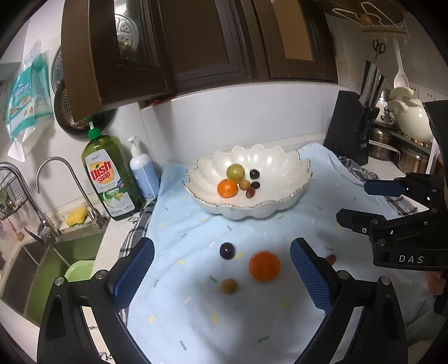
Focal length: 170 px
If a laser pointer held at the tangerine at [227, 188] put its dot on the black knife block at [350, 128], in which direction across the image was it shining, right or left?
right
Suppose the camera faces due south. Is the small brown fruit at [228, 286] on the east or west side of the blue pump bottle at [144, 173]?
west
If someone blew on the blue pump bottle at [144, 173] from the side facing the middle of the photo, which way would it drift in the image, left or right?
left
If the red oblong fruit at [332, 257] and the dark grape at [226, 250] got mixed up and traded places, where would the dark grape at [226, 250] sit relative to the red oblong fruit at [332, 257] afterward, right or left?
right
With x increasing rightward, is the step dx from the image centre to the red oblong fruit at [332, 257] positive?
yes
Which side edge of the image is the black knife block at [350, 128] not close to, right or left?
left
